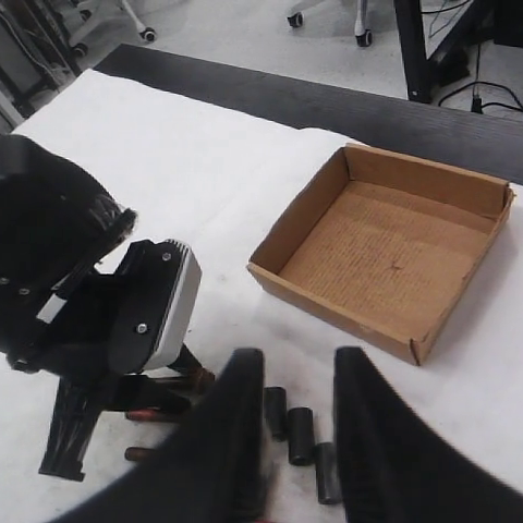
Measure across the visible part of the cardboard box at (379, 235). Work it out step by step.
Actual size ≈ 15.8 cm
Endpoints: (330, 322), (423, 161)
Apparent size = √((423 − 330)² + (322 − 161)²) = 186 px
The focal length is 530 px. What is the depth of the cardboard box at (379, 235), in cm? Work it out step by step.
Distance from the camera = focal length × actual size ÷ apparent size = 530 × 15.8 ÷ 186 = 45.0 cm
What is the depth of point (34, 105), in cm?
230.6
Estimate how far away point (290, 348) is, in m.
0.42
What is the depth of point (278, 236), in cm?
45.9
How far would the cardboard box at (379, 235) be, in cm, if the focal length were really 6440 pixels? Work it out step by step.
Distance from the camera = focal length × actual size ÷ apparent size = 6440 × 15.8 ÷ 186 = 547.1 cm
